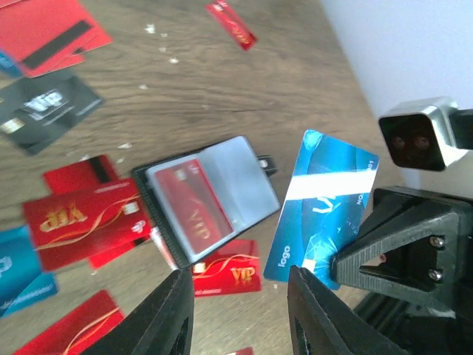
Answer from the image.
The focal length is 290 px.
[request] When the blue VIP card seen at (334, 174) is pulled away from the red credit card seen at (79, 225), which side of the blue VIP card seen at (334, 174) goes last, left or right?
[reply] left
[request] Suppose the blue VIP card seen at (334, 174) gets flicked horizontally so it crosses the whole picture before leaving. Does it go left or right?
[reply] left
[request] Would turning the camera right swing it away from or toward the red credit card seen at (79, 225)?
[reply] away from
